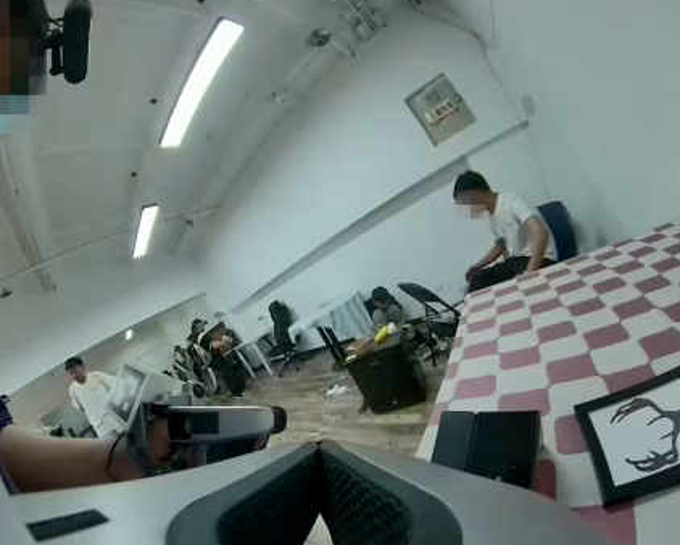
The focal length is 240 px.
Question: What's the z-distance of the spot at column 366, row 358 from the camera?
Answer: 157cm

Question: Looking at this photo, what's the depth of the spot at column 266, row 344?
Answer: 435cm

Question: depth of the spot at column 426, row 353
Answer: 205cm

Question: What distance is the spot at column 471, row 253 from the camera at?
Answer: 241cm

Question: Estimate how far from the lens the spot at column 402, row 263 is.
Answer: 283cm

